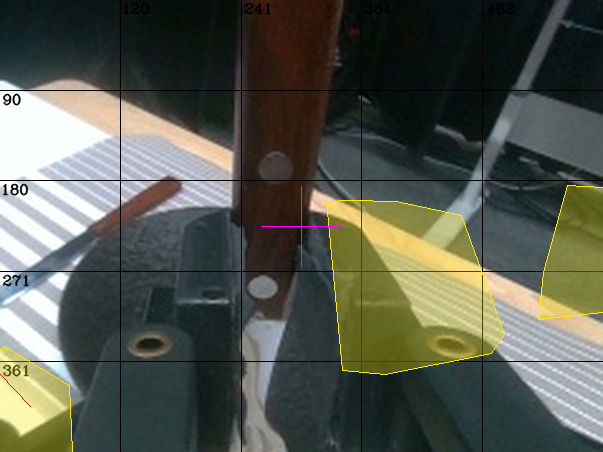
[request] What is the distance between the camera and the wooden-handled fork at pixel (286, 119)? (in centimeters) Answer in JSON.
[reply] {"estimate_cm": 7.8}
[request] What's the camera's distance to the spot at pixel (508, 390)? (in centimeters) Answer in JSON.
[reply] {"estimate_cm": 6.6}
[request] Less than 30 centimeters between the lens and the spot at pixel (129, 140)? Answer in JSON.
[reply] {"estimate": false}
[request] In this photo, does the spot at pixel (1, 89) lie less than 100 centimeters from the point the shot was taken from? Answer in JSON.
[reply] {"estimate": true}
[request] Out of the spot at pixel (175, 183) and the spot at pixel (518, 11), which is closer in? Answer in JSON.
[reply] {"estimate": "spot at pixel (175, 183)"}
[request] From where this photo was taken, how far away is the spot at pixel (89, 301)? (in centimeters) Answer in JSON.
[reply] {"estimate_cm": 30.9}
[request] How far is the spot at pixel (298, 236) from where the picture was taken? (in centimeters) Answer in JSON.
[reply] {"estimate_cm": 9.0}
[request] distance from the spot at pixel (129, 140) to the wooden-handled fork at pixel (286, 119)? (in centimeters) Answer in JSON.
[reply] {"estimate_cm": 46.3}
